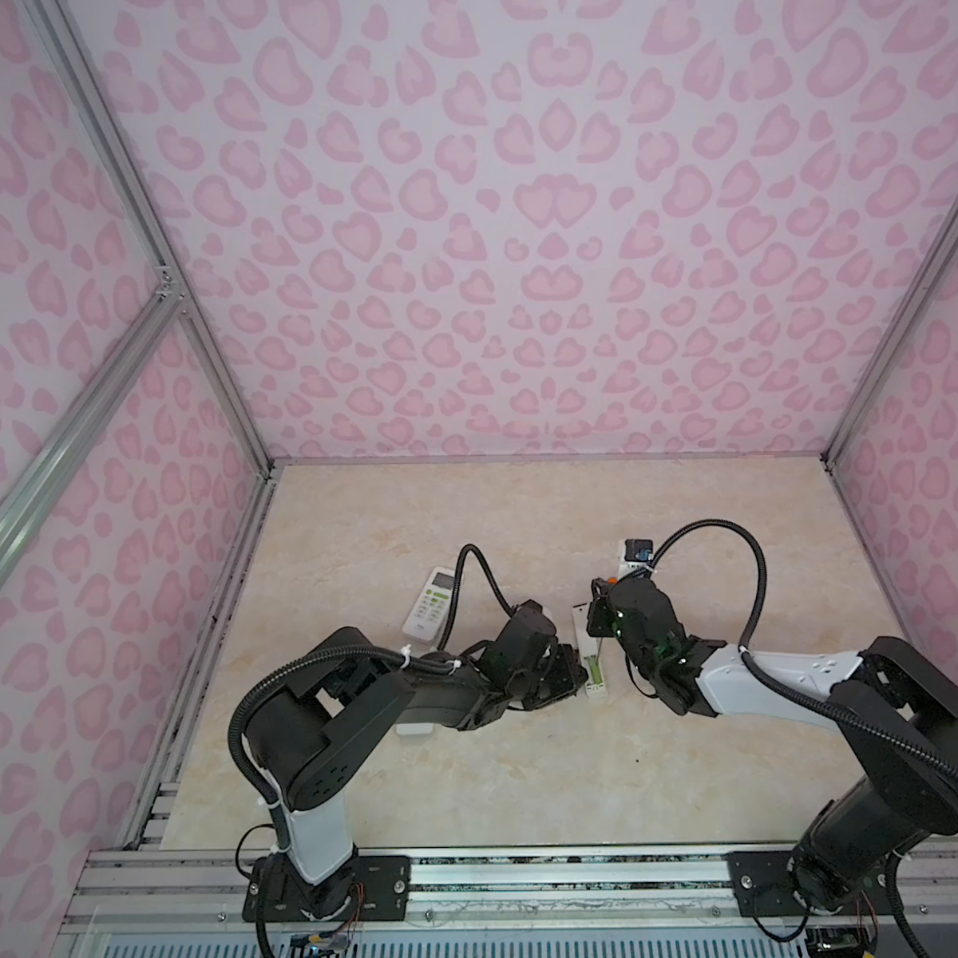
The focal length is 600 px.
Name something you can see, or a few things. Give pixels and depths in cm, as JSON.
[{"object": "white remote with green buttons", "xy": [433, 599], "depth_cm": 100.1}, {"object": "aluminium base rail", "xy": [448, 885], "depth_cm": 76.3}, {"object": "small white remote control", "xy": [426, 729], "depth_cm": 88.2}, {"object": "aluminium corner frame post", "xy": [108, 139], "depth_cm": 77.3}]
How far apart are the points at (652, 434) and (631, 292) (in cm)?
32.8
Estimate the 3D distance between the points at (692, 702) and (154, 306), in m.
0.928
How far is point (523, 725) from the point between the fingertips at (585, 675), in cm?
11.9
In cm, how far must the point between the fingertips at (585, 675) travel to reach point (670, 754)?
16.1
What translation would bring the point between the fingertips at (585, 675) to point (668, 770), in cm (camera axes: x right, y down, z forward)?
11.0, 11.7, -6.5
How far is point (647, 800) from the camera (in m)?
0.822
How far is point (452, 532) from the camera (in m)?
1.119
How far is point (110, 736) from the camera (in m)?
0.818
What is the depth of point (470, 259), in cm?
94.7
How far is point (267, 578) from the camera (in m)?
1.052
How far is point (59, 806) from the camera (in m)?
0.734
